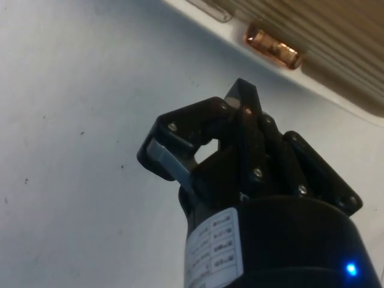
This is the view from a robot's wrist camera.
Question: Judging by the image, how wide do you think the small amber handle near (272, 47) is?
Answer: about 1.2 centimetres

